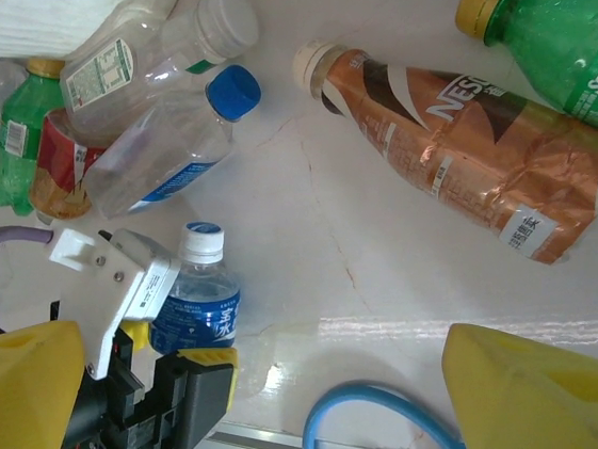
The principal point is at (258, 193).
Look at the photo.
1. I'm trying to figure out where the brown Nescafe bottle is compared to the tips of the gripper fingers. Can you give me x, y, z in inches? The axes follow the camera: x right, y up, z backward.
(3.1, 1.8, -3.1)
